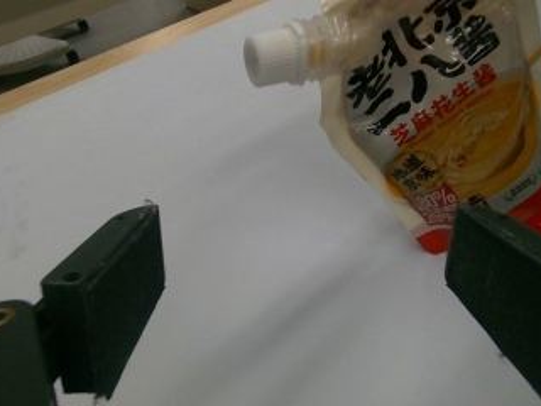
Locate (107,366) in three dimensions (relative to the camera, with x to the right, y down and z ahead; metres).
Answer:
(-0.032, 0.032, 0.071)

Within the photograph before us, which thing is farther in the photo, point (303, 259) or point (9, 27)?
point (9, 27)

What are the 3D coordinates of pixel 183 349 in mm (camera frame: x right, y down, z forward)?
(-45, 76, 189)

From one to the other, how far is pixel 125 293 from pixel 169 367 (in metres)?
0.126

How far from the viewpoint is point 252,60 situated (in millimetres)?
120

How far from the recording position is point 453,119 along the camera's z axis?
0.156 metres

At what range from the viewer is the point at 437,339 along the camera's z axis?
0.600 feet

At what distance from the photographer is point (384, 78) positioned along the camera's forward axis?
0.473 feet

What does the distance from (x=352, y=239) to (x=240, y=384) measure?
0.104 m

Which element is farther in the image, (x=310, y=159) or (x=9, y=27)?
(x=9, y=27)

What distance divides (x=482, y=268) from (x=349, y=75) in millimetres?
87

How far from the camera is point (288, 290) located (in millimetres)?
207

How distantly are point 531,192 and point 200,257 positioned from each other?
18.2cm

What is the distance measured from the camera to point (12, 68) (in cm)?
150.3

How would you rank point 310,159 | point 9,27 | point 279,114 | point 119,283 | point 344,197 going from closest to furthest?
point 119,283
point 344,197
point 310,159
point 279,114
point 9,27

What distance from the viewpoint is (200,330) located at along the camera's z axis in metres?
0.195

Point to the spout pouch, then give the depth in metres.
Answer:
(450, 127), 0.158 metres

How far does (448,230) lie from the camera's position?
7.65 inches
